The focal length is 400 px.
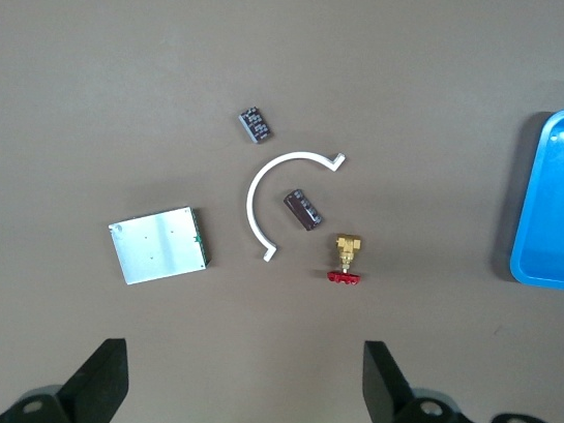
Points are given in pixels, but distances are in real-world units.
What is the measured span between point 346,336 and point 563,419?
0.40m

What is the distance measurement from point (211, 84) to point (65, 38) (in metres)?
0.23

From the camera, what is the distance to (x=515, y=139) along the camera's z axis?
61.0cm

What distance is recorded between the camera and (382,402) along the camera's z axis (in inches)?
4.92

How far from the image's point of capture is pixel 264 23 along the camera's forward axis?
0.58m

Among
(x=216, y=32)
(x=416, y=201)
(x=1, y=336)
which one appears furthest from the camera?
(x=1, y=336)

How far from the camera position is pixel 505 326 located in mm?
664

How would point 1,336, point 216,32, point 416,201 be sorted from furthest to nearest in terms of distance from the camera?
point 1,336 > point 416,201 > point 216,32

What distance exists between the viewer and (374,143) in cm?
61.3

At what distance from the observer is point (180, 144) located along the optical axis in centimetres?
61.4

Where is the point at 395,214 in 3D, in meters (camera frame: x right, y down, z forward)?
(0.177, 0.005, 0.632)

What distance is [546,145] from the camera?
609 mm

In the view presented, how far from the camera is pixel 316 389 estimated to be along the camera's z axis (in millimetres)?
687

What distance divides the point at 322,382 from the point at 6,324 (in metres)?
0.55

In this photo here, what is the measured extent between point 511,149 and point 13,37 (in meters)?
0.77

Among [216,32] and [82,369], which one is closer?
[82,369]

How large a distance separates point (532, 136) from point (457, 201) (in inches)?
5.66

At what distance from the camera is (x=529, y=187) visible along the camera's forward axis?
59.2 centimetres

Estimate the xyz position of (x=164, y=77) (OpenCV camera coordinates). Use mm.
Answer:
(-178, -202, 596)

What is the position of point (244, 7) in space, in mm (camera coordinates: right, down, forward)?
(-54, -296, 578)

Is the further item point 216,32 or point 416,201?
point 416,201

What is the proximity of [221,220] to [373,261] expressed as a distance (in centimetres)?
24.9
